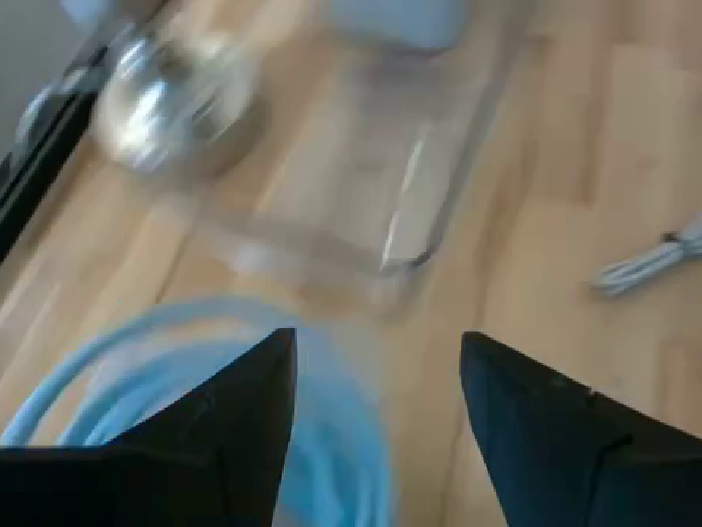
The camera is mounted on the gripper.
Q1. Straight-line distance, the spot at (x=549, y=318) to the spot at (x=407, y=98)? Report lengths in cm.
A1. 20.5 centimetres

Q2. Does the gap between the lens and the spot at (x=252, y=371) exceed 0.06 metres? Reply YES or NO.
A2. YES

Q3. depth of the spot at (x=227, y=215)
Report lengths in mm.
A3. 358 millimetres

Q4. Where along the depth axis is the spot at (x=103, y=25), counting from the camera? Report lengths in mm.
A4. 282 millimetres

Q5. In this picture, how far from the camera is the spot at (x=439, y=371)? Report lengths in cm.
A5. 29.3 centimetres

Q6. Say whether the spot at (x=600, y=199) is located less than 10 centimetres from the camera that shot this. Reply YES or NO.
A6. NO

